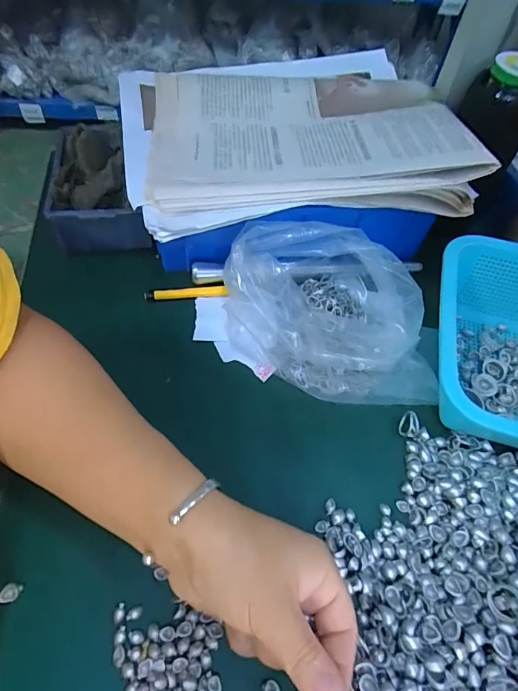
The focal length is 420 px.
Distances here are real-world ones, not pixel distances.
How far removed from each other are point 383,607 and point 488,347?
0.250 meters

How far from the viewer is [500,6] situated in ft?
1.181

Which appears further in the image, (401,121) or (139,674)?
(401,121)

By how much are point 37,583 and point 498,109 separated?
0.536 meters

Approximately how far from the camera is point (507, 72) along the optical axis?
35.6 cm

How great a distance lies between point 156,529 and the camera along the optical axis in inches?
8.92

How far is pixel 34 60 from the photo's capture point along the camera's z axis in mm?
2107

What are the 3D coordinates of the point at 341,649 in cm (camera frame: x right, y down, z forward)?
(4.2, 15.4, 21.3)

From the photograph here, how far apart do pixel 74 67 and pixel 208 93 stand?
214.8 cm

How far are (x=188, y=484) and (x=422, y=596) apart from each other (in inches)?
7.02

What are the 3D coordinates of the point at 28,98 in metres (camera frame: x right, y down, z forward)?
(-1.081, -1.157, 1.969)

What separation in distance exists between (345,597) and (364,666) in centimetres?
7.0

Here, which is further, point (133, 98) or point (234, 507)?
point (133, 98)

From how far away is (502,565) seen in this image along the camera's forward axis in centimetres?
28.1

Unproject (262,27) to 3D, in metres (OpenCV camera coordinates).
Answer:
(0.012, -1.146, 1.517)

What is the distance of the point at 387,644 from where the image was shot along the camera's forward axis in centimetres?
26.1

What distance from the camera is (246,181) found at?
1.105 ft

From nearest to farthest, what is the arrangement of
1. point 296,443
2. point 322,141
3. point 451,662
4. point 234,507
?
point 234,507
point 451,662
point 296,443
point 322,141

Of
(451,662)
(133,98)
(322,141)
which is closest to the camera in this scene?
(451,662)

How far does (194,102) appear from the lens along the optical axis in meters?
0.412

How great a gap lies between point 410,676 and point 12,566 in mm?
257

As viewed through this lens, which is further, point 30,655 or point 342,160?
point 342,160

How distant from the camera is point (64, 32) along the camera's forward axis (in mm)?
1958
